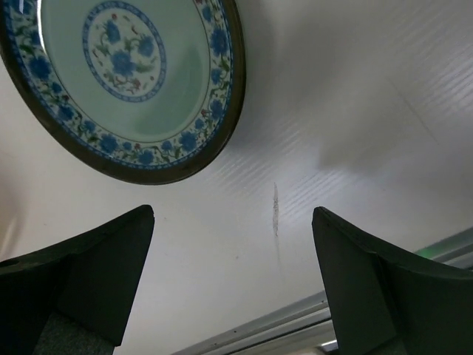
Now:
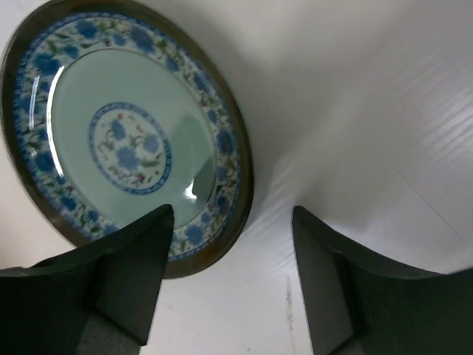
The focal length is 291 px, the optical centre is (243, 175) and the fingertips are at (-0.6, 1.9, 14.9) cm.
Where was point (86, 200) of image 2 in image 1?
[82, 110]
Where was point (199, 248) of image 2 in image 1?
[193, 154]
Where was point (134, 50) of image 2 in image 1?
out of view
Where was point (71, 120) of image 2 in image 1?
[63, 21]
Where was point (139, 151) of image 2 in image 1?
[134, 55]
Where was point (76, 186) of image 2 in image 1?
[71, 95]
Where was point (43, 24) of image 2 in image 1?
out of view
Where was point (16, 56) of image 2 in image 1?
out of view
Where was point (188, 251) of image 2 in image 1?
[182, 157]
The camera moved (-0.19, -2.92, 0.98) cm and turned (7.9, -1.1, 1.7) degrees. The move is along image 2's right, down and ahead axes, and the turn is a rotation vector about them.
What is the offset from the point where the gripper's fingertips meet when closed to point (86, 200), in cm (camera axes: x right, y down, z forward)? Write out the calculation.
In image 1: (82, 110)
Lens distortion: small
Corrected for the turn = (82, 110) rotated by (-7.9, 1.1, -1.7) degrees = (91, 156)
Disparity in y = 156 − 200 = -44 px
Pixels from centre = 156 − 175 = -19 px
Depth = (focal length × move down − pixels from centre × move ahead) / disparity = (291 × (-2.92) − (-19) × 0.98) / (-44) = (-849.72 − (-18.62)) / (-44) = -831.1 / (-44) = 18.9 cm
Right of the camera = (x − centre x) × depth / focal length = (86 − 243) × 18.9 / 291 = -10.2 cm
Down from the camera = (y − centre y) × depth / focal length = (200 − 175) × 18.9 / 291 = 1.6 cm
Offset = (right, down, depth) − fingertips = (-10.2, 1.6, 18.9) − (-0.6, 1.9, 14.9) = (-9.6, -0.3, 4.0) cm
Between the fingers? no
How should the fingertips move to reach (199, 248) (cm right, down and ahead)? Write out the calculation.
In image 1: (193, 154)
Lens distortion: small
Corrected for the turn = (193, 154) rotated by (-7.9, 1.1, -1.7) degrees = (199, 196)
Disparity in y = 196 − 248 = -52 px
Pixels from centre = 196 − 175 = 21 px
Depth = (focal length × move down − pixels from centre × move ahead) / disparity = (291 × (-2.92) − 21 × 0.98) / (-52) = (-849.72 − 20.58) / (-52) = -870.3 / (-52) = 16.7 cm
Right of the camera = (x − centre x) × depth / focal length = (199 − 243) × 16.7 / 291 = -2.5 cm
Down from the camera = (y − centre y) × depth / focal length = (248 − 175) × 16.7 / 291 = 4.2 cm
Offset = (right, down, depth) − fingertips = (-2.5, 4.2, 16.7) − (-0.6, 1.9, 14.9) = (-1.9, 2.3, 1.8) cm
Between the fingers? no
